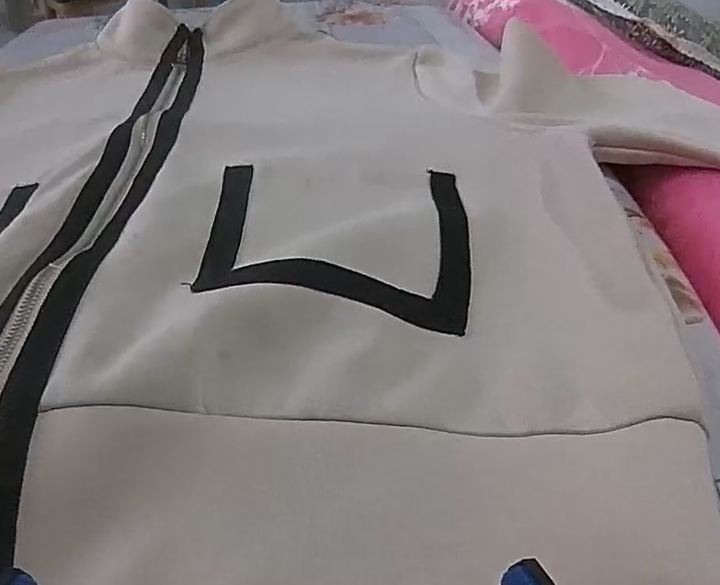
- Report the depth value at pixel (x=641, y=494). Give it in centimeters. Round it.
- around 16 cm
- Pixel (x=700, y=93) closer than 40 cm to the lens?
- no
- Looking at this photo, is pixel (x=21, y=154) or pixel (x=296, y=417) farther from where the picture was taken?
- pixel (x=21, y=154)
